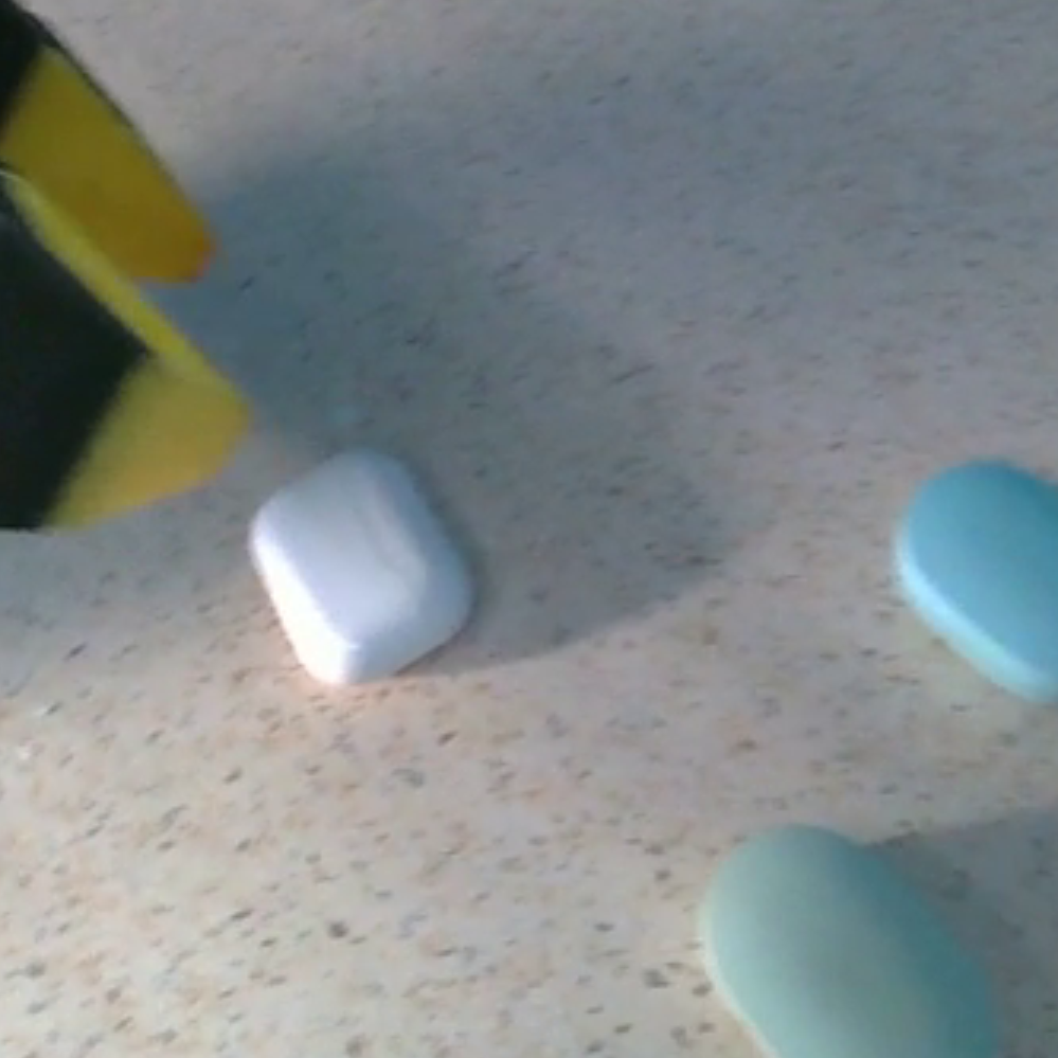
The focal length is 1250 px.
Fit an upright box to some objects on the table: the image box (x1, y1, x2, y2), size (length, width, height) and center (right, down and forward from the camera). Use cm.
- white rectangular soap: [251, 451, 473, 683]; [5.6, 4.5, 2.1]; [-4.2, 1.0, 32.0] cm

